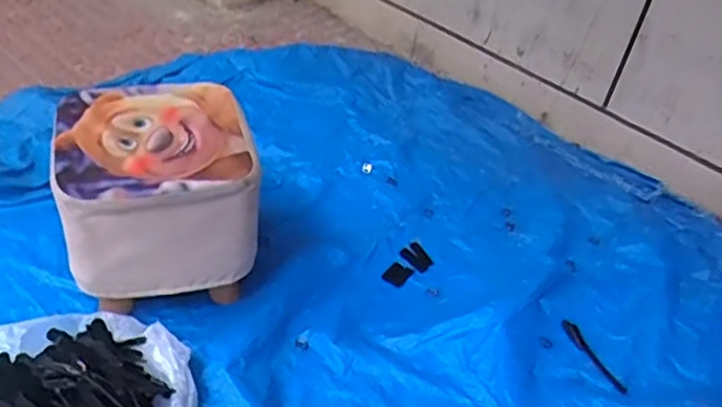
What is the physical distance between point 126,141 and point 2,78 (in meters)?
0.747

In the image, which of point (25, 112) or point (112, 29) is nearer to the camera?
point (25, 112)

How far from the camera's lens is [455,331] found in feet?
3.318

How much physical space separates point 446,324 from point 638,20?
0.681 meters

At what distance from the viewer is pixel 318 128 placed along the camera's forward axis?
140.6 cm

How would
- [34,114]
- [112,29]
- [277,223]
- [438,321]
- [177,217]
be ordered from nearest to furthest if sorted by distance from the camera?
[177,217], [438,321], [277,223], [34,114], [112,29]

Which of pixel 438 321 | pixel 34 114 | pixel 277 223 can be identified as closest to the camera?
pixel 438 321

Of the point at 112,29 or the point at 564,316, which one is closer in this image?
the point at 564,316

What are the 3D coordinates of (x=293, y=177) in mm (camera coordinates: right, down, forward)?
(-131, -50, 1292)

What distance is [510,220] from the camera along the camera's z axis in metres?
1.256

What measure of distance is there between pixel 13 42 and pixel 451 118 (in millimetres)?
1060

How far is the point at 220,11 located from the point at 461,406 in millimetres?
1284

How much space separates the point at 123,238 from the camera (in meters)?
0.844

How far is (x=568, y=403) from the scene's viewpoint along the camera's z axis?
0.958 metres

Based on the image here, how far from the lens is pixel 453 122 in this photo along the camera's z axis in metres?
1.463

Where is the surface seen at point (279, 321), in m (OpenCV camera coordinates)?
(-0.123, 0.178, 1.007)

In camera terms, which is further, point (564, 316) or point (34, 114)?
point (34, 114)

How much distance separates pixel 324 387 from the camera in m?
0.933

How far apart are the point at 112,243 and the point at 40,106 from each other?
663 mm

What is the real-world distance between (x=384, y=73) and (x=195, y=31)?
0.533 meters

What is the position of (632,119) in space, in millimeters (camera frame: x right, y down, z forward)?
(577, -180, 1419)

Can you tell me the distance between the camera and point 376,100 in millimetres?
1480

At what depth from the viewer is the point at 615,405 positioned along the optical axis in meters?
0.963
